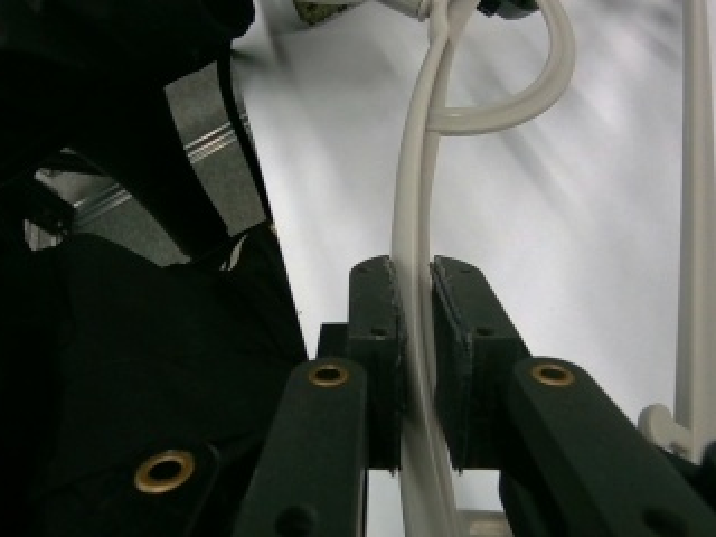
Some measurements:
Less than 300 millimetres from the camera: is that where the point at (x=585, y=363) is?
Yes

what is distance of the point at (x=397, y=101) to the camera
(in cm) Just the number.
29.5

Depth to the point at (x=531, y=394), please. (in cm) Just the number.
6.5

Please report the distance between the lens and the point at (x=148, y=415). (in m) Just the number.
0.269

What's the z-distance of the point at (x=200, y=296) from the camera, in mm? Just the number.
342

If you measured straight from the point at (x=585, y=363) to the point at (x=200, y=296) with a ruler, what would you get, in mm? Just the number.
253

